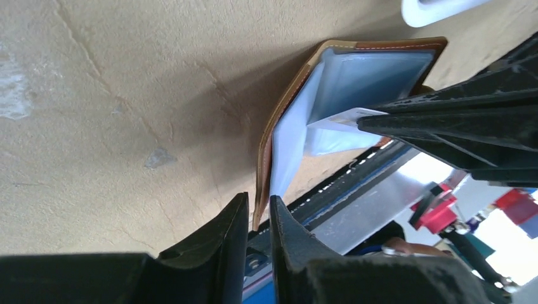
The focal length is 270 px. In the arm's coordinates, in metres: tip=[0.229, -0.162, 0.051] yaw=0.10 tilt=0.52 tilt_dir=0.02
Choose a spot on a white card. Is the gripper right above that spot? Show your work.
White card: at (341, 121)
Going straight down, the gripper lands at: (224, 143)
Offset right in the image ≈ 0.073 m
Offset up in the image ≈ 0.007 m
Image right, in the arm's axes = (cos(yaw), sin(yaw)) = (cos(0.10), sin(0.10)) = (0.995, 0.100)
Image up, in the arm's axes = (-sin(yaw), cos(yaw)) = (-0.100, 0.995)
Move = offset right × image right + offset up × image up = 0.073 × (0.995, 0.100) + 0.007 × (-0.100, 0.995) = (0.072, 0.014) m
Goal = tip + move = (0.229, -0.162) + (0.072, 0.014) = (0.301, -0.148) m
Length of the move = √(0.072² + 0.014²) = 0.073 m
Lined up (within 0.02 m)? 0.073 ≥ 0.02, so no
